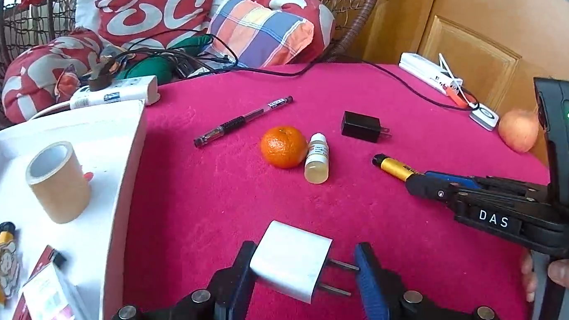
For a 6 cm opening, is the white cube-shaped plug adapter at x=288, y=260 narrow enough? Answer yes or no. yes
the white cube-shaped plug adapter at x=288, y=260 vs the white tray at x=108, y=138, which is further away white tray
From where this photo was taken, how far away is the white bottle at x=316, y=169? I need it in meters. 0.213
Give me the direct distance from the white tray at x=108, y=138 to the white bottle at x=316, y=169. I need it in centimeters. 22.5
